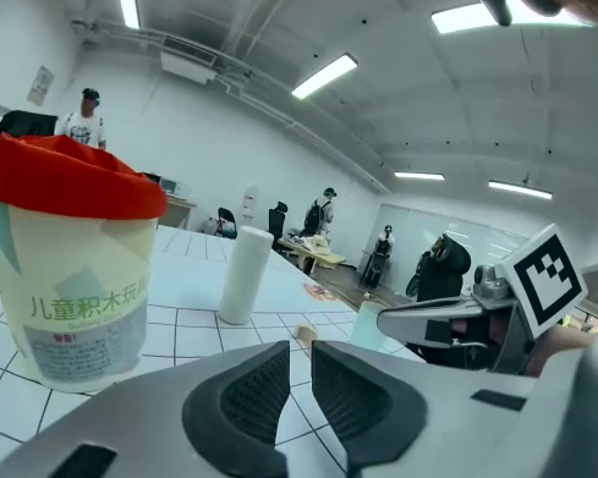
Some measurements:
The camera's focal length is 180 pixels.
Operator: For the spot at pixel 226,234 and the spot at pixel 210,276, which is farther from the camera?
1: the spot at pixel 210,276
2: the spot at pixel 226,234
Robot: 2
Operator: how about the spot at pixel 258,267, is it farther than 13 centimetres from the camera
1: Yes
2: No
Robot: 1
Operator: Estimate the camera's range to the spot at pixel 289,314.
1: 40.7 centimetres
2: 61.1 centimetres
Robot: 1
Operator: Guess how far the spot at pixel 356,397 is from the lens.
1: 3.3 centimetres
2: 5.7 centimetres
3: 1.9 centimetres
4: 1.1 centimetres
Robot: 2
Operator: Depth estimate for the spot at pixel 191,170, please.
1: 1445.2 centimetres
2: 662.8 centimetres
3: 304.0 centimetres
4: 3151.0 centimetres
Robot: 3
Operator: Depth to the spot at pixel 270,82, please.
1: 2135.9 centimetres
2: 1095.8 centimetres
3: 562.2 centimetres
4: 288.4 centimetres
Robot: 4
Operator: I'm wondering how far the spot at pixel 258,267 is from the spot at pixel 191,170.
1: 175.8 centimetres
2: 86.2 centimetres
3: 358.4 centimetres
Robot: 3
